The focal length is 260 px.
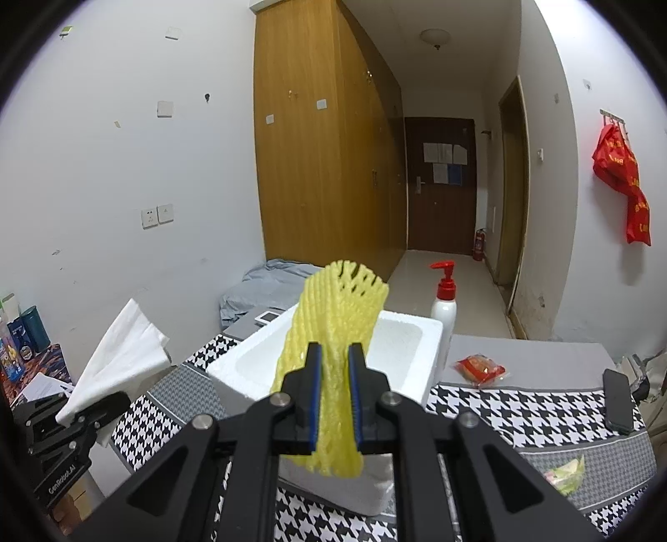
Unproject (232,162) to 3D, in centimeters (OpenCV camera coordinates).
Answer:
(-59.7, -71.1, 129.5)

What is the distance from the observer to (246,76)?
118.0cm

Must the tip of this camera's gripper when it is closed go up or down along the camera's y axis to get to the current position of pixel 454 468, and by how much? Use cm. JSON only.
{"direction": "down", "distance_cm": 1.8}

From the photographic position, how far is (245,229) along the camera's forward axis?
1.50 m

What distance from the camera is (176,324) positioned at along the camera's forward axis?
1.10 metres

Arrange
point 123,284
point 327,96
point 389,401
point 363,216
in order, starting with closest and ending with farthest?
point 389,401
point 123,284
point 327,96
point 363,216

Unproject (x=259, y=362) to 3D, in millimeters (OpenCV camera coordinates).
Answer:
(-76, 79, 244)

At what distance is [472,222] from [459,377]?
11.735ft

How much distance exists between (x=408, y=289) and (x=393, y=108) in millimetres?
2135

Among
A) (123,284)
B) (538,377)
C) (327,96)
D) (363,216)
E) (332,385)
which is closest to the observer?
(332,385)

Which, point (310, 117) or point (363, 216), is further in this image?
point (363, 216)

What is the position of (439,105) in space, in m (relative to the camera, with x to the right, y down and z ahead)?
(1.521, -2.573, 2.795)

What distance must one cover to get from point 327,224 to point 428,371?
52.87 inches

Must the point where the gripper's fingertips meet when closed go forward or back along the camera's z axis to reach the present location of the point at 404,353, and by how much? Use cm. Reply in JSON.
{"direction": "forward", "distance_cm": 14.3}

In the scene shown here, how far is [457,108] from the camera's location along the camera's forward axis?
2.70 meters

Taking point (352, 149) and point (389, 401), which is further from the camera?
point (352, 149)

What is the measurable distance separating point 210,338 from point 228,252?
20.25 inches

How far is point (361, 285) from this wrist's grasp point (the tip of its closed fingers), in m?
0.05

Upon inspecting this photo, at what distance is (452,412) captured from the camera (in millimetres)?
313

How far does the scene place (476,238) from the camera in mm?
3216

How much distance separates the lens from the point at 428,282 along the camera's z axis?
266.8 centimetres

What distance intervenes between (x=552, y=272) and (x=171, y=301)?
6.766 feet

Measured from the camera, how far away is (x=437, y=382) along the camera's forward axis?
0.37 metres

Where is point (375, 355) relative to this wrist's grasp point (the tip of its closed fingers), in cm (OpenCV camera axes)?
(4.8, 4.9, 16.7)

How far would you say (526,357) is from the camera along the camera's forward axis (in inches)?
15.15

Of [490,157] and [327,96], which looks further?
[490,157]

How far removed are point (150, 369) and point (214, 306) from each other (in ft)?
4.33
